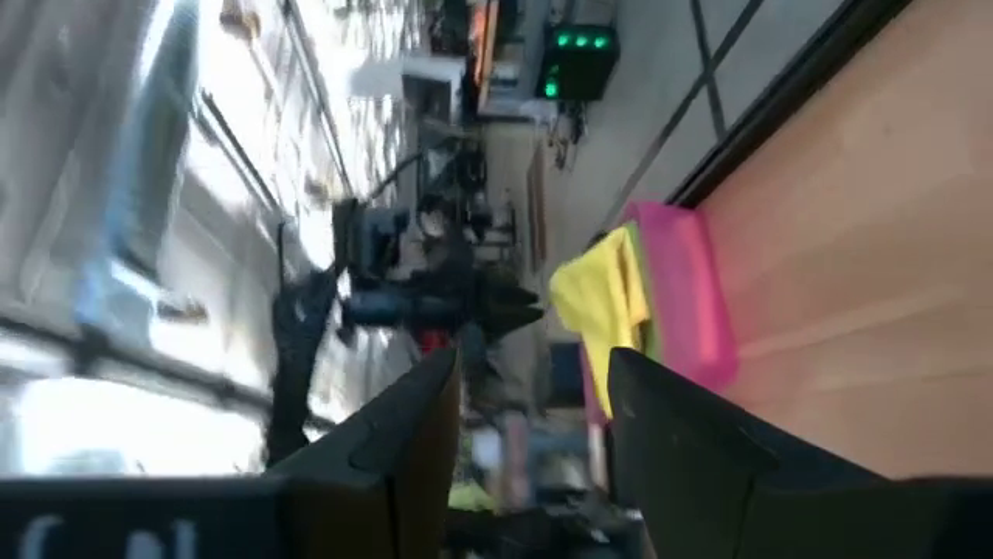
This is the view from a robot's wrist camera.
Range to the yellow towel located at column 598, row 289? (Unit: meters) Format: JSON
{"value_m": 0.513}

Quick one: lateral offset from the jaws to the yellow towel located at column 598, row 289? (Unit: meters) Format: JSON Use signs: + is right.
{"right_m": 0.096}

